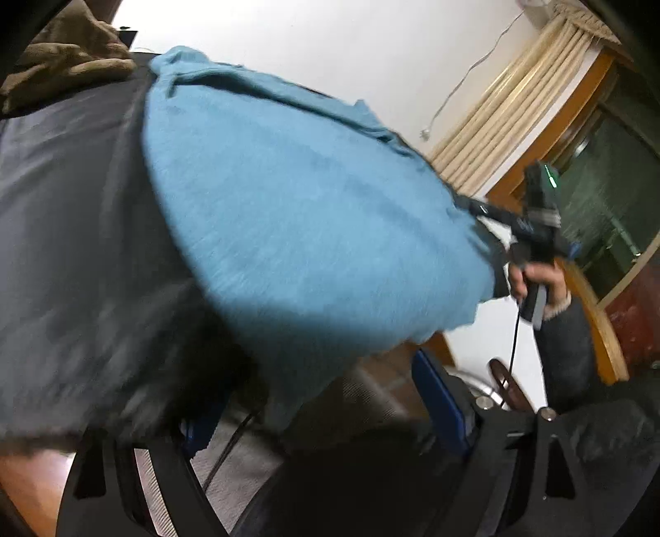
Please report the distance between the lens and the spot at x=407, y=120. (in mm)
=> 1255 mm
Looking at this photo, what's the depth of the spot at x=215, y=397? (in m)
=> 0.081 m
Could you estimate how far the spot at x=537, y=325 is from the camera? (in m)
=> 0.196 m
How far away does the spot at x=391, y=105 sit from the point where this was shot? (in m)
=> 1.155 m
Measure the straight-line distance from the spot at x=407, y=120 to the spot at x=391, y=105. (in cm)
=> 16.0 cm
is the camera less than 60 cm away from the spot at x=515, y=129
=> no
